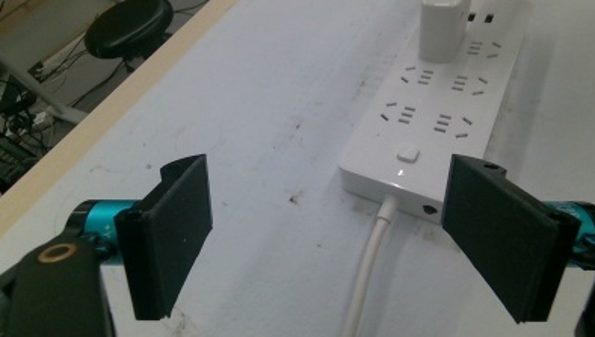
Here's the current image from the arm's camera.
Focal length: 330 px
The point at (79, 97) closer than the point at (142, 224)? True or false? False.
Work out how far the point at (120, 295) is from the camera's viewpoint. A rough figure will do. Somewhere near 23 cm.
Determine whether the point at (484, 47) is positioned at a distance of less than 60 cm from the camera. True or false? True.
